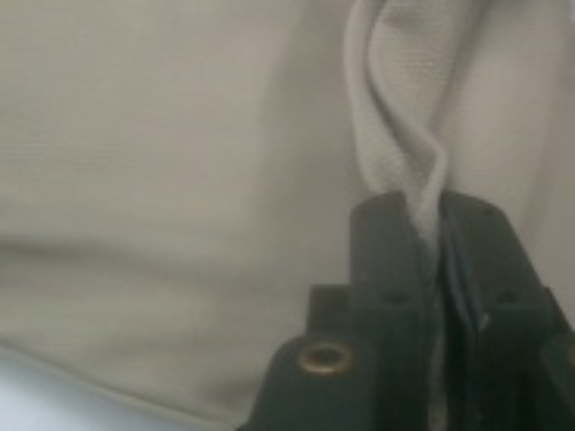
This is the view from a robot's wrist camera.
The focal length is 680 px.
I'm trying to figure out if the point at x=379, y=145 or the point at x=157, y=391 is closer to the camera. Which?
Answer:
the point at x=157, y=391
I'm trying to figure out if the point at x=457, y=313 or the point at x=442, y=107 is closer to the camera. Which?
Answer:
the point at x=457, y=313
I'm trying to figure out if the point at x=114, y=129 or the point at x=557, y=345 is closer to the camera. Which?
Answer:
the point at x=557, y=345
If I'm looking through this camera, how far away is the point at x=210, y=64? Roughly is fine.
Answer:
approximately 0.14 metres
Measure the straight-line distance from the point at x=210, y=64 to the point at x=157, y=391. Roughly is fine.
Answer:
approximately 0.07 metres
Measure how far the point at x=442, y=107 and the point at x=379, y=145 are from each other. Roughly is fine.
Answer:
approximately 0.02 metres
